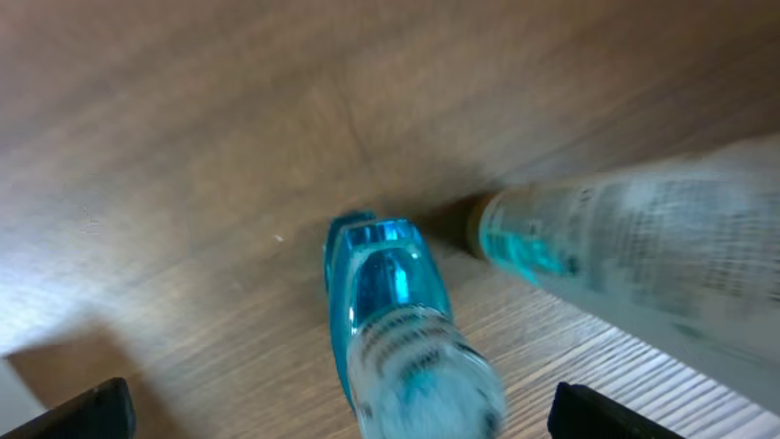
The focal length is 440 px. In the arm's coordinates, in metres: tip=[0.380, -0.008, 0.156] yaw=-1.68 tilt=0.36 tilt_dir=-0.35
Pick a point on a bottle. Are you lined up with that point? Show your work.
Bottle: pixel (420, 384)
Where the gripper would land: (352, 401)
Offset right in the image ≈ 0.013 m
Offset up in the image ≈ 0.006 m
Image right, in the arm's axes = (cos(yaw), sin(yaw)) = (cos(-1.68), sin(-1.68)) = (-0.109, -0.994)
Image up, in the arm's axes = (-sin(yaw), cos(yaw)) = (0.994, -0.109)
Move = offset right × image right + offset up × image up = 0.013 × (-0.109, -0.994) + 0.006 × (0.994, -0.109) = (0.005, -0.014) m
New position = tip + move = (0.380, -0.008) + (0.005, -0.014) = (0.385, -0.022) m
Distance to move = √(0.005² + (-0.014)²) = 0.015 m
Lined up (within 0.02 m)? 0.015 < 0.02, so yes
